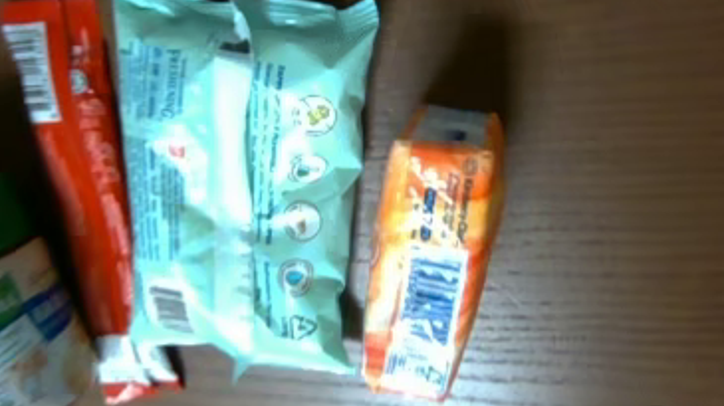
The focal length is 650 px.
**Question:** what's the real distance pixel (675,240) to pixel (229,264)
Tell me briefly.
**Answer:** Measured in 3D, the distance from pixel (675,240) to pixel (229,264) is 0.142 m.

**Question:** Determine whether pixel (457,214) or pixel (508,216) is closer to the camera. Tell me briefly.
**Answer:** In the depth comparison of pixel (457,214) and pixel (508,216), the closer one is pixel (457,214).

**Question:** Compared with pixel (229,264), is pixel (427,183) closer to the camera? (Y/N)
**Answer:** Y

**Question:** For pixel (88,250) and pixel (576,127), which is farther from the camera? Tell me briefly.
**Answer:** Looking at pixel (88,250) and pixel (576,127), the one further back is pixel (88,250).

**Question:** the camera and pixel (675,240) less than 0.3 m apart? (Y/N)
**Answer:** Y

